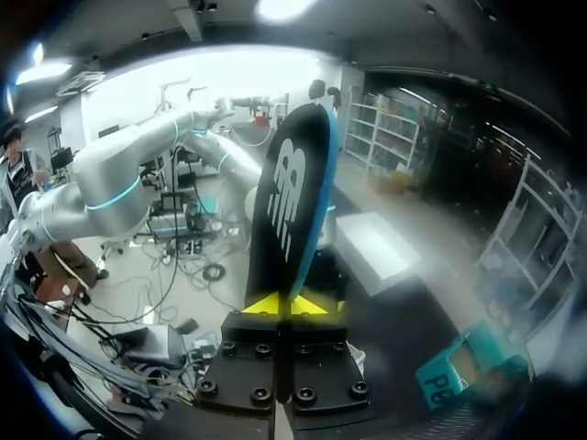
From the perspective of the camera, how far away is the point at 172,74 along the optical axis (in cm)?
241.2

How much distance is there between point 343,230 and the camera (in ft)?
2.600

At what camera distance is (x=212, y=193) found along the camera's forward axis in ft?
8.535

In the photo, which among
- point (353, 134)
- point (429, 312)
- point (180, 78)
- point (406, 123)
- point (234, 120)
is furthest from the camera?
point (353, 134)

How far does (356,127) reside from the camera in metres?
4.690

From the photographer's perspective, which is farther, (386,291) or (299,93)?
(299,93)

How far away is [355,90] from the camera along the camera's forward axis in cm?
416.6

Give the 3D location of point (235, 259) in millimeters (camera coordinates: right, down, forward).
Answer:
(-482, 349, 1724)

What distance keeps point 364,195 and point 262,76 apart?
3.452 metres

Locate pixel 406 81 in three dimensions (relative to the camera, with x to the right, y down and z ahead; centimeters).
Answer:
(306.0, -361.6, 325.2)

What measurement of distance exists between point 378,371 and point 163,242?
2126 millimetres

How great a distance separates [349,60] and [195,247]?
5.459 metres

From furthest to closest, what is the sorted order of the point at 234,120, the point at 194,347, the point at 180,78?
the point at 234,120, the point at 180,78, the point at 194,347

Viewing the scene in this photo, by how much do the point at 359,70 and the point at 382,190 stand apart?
370.6 centimetres

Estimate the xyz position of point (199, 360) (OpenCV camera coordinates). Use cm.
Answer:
(-52.1, 82.2, 84.2)

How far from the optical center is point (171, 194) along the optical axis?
1.701 m

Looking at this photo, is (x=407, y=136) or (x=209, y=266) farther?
(x=407, y=136)

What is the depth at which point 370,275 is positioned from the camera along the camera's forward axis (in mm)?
636

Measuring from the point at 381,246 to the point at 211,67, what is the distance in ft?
15.052

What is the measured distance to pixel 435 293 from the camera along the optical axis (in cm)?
151.8

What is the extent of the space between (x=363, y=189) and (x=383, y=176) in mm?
470

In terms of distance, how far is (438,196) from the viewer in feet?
11.412

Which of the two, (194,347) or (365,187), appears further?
(365,187)
